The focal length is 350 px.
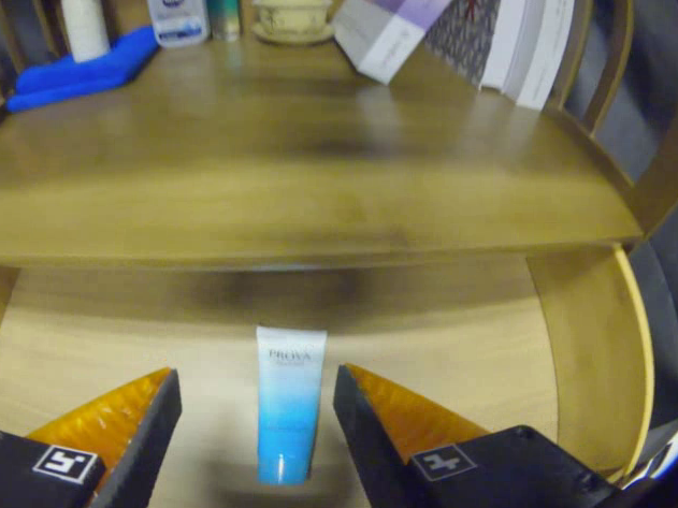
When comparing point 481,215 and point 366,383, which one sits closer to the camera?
point 366,383

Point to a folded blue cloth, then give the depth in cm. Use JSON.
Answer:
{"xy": [83, 75], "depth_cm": 20.5}

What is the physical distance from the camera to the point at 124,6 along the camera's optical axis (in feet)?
0.783

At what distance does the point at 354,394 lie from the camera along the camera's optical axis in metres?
0.132

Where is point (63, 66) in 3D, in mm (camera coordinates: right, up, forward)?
(-262, 219, 210)

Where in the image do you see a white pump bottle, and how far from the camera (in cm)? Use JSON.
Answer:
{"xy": [83, 6], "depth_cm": 18.8}

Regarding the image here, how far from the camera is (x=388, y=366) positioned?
22.9 centimetres

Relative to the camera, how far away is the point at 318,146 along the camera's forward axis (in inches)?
7.27

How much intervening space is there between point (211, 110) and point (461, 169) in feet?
0.544

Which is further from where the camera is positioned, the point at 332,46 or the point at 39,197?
the point at 332,46

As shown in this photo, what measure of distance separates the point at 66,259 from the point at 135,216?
42 millimetres

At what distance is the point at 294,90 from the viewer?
0.226 meters

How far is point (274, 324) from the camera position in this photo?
0.240 metres

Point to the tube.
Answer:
(288, 404)

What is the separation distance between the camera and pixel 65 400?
17.1cm

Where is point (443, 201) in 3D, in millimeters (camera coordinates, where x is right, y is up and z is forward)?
(54, 29, 168)

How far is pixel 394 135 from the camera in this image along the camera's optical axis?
0.199 meters

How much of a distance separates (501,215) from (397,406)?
120 millimetres

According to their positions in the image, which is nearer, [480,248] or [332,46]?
[480,248]

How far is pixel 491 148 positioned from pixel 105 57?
36.7cm

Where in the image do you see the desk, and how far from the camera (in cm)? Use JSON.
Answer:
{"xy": [263, 168], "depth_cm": 16.9}
